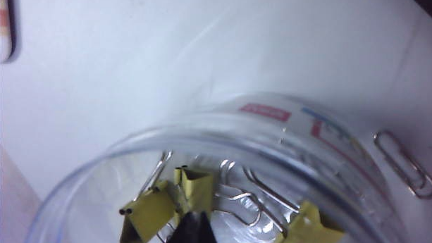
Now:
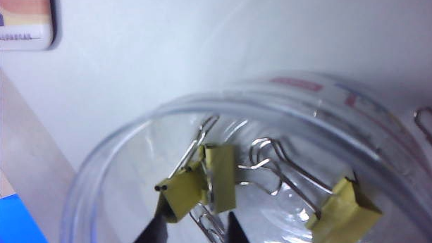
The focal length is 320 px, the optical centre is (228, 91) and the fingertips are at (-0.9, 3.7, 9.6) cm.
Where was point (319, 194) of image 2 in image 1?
[286, 213]
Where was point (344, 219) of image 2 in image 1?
[309, 238]
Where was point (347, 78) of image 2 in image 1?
[312, 100]
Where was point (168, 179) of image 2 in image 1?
[134, 201]
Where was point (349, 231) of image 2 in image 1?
out of view
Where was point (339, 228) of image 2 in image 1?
out of view
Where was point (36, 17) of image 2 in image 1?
out of view
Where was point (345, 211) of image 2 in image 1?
[310, 230]
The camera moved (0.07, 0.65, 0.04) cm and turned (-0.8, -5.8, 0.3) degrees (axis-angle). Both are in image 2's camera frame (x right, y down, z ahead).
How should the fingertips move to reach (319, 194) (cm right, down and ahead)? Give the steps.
Same point in image 1: (286, 213)
Lens distortion: small
Without the rotation = (286, 213) rotated by (0.8, 5.8, -0.3) degrees = (320, 210)
Disparity in y = 210 - 194 = 16 px
Pixels from centre = 210 - 91 = 119 px
Depth = (focal length * move down - pixels from centre * move ahead) / disparity = (320 * 0.65 - 119 * 0.04) / 16 = (208 - 4.76) / 16 = 203.24 / 16 = 12.7 cm
Right of the camera = (x - centre x) * depth / focal length = (319 - 228) * 12.7 / 320 = 3.6 cm
Down from the camera = (y - centre y) * depth / focal length = (194 - 91) * 12.7 / 320 = 4.1 cm
From the fingertips = (right, down, depth) - fingertips = (3.6, 4.1, 12.7) - (-0.9, 3.7, 9.6) = (4.5, 0.4, 3.1) cm
Between the fingers? no
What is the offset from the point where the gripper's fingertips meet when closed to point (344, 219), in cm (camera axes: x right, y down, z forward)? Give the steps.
Same point in image 1: (309, 238)
Lens distortion: small
Without the rotation = (309, 238) rotated by (0.8, 5.8, -0.3) degrees = (345, 237)
Disparity in y = 237 - 219 = 18 px
Pixels from centre = 237 - 91 = 146 px
Depth = (focal length * move down - pixels from centre * move ahead) / disparity = (320 * 0.65 - 146 * 0.04) / 18 = (208 - 5.84) / 18 = 202.16 / 18 = 11.2 cm
Right of the camera = (x - centre x) * depth / focal length = (344 - 228) * 11.2 / 320 = 4.1 cm
Down from the camera = (y - centre y) * depth / focal length = (219 - 91) * 11.2 / 320 = 4.5 cm
From the fingertips = (right, down, depth) - fingertips = (4.1, 4.5, 11.2) - (-0.9, 3.7, 9.6) = (5.0, 0.8, 1.6) cm
Between the fingers? maybe
